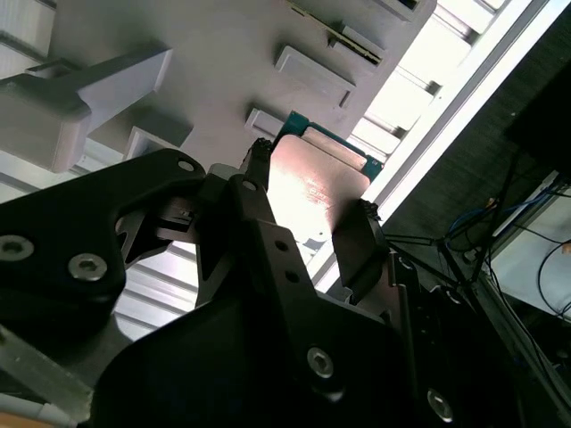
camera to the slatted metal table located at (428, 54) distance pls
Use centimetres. 24.9
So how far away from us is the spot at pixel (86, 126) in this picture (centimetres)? 14.1
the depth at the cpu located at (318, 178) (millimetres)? 146
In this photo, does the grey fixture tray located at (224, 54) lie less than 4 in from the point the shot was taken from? No.
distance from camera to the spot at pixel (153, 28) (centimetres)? 23.7
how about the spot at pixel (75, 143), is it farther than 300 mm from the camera No.
